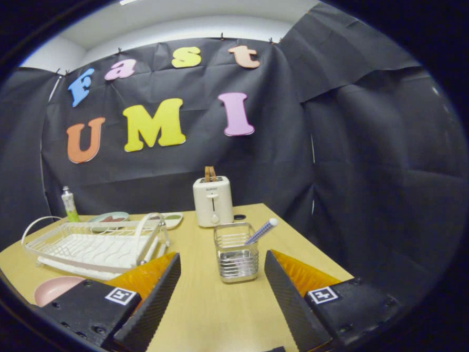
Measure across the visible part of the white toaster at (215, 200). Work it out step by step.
True span ≈ 11.6 cm
Endpoints: (195, 203), (231, 199)
Apparent span = √((231 - 195)² + (203 - 199)²) = 36 px
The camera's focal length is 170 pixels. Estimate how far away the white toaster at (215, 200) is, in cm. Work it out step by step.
Depth = focal length × true span / apparent span = 170 × 11.6 / 36 = 54.8 cm
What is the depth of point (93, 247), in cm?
34.2
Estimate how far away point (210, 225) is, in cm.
53.7
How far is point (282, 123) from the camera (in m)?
0.834
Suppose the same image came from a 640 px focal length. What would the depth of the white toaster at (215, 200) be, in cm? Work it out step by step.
Depth = focal length × true span / apparent span = 640 × 11.6 / 36 = 206.2 cm
